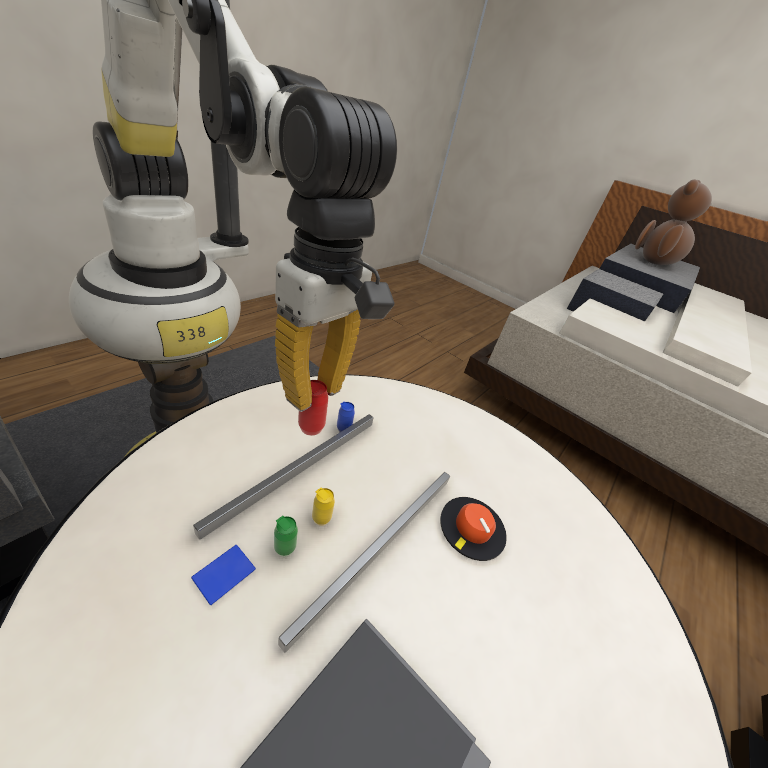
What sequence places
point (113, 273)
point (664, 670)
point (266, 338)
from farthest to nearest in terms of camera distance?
1. point (266, 338)
2. point (113, 273)
3. point (664, 670)

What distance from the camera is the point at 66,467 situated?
1.39 meters

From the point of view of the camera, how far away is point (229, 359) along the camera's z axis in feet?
6.84

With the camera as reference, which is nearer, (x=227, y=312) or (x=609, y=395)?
(x=227, y=312)

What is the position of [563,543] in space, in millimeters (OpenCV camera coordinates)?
(354, 315, 718)

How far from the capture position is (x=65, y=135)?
153.8cm

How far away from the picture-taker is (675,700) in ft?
1.78

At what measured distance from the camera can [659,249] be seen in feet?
6.85

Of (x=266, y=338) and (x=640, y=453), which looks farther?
(x=266, y=338)

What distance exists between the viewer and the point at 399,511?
70.2 cm

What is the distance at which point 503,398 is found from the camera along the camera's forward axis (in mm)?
2323

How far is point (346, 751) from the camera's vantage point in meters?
0.42

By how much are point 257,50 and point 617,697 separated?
2.77 meters

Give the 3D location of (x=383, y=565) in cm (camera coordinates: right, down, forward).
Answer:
(-0.1, 30.7, 61.5)

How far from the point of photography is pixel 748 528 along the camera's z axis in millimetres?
1504

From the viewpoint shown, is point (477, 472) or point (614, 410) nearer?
point (477, 472)

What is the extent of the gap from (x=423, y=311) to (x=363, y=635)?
109.62 inches

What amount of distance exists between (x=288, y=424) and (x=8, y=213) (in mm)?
1740

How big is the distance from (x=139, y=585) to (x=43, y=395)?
5.413 feet

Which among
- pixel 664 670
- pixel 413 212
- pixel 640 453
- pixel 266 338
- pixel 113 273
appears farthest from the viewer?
pixel 413 212

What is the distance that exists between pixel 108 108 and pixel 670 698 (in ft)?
4.10

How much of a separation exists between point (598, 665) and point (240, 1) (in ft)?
9.02

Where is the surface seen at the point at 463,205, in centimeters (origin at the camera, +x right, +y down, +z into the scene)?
(77.3, -173.5, 353.5)
